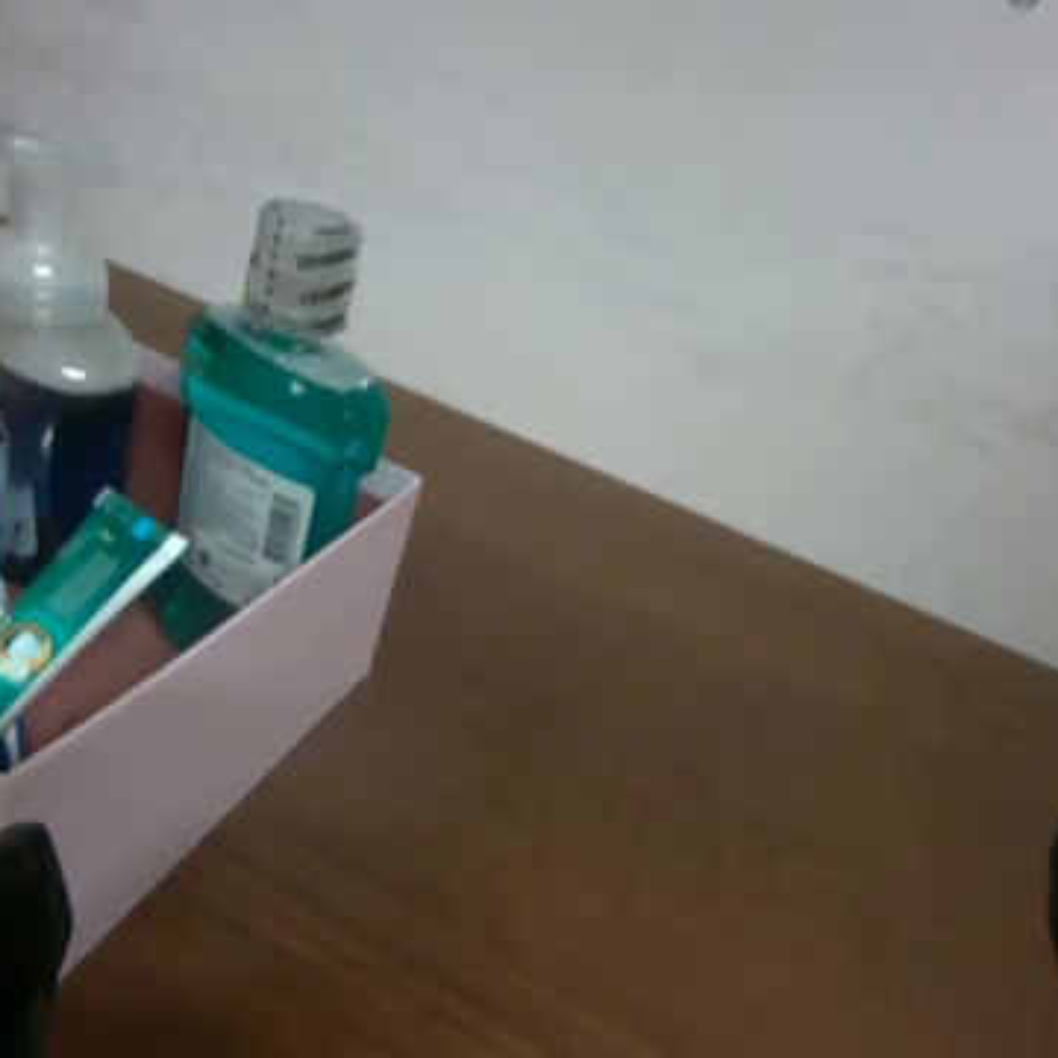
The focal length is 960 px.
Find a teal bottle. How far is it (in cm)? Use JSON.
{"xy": [286, 401], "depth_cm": 29.7}
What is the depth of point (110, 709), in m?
0.213
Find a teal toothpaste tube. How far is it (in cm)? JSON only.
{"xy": [124, 548], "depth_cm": 32.6}
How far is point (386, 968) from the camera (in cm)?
28.1
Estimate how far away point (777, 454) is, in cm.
61.0
